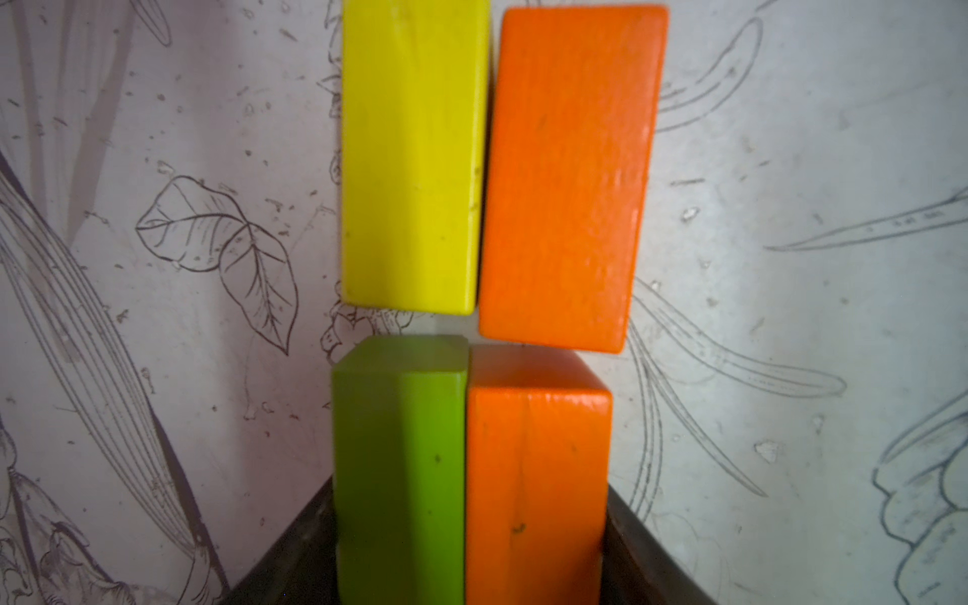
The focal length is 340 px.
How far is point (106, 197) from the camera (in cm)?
11.6
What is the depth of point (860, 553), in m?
0.09
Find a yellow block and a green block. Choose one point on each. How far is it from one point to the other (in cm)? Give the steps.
Yellow block: at (415, 45), depth ~ 6.6 cm
Green block: at (401, 376), depth ~ 7.1 cm
Difference across the image ~ 6.1 cm
Depth difference = 7.1 - 6.6 = 0.5 cm
Straight-line distance = sqrt(difference across the image**2 + depth difference**2) = sqrt(6.1**2 + 0.5**2) = 6.1 cm
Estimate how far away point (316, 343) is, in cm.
11.0
